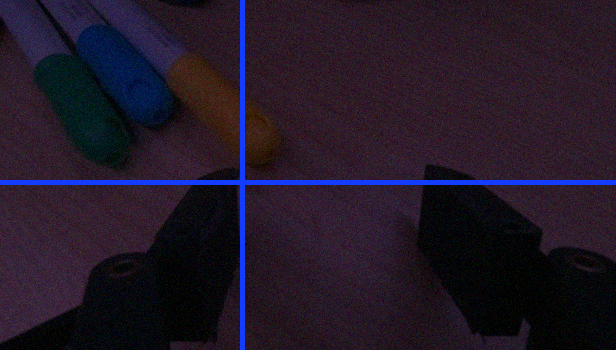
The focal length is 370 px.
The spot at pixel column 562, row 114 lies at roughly 13.3cm from the camera.
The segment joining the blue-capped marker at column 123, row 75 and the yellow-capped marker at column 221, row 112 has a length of 3.9cm.
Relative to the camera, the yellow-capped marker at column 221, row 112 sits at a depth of 11.4cm.
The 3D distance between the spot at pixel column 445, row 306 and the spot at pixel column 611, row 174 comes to 7.4cm.
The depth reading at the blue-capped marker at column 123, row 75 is 12.2cm.
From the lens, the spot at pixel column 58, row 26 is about 14.9cm away.
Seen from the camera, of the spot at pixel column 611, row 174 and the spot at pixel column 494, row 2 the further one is the spot at pixel column 494, row 2.
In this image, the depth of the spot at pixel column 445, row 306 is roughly 10.0cm.
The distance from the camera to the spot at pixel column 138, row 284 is 5.9cm.
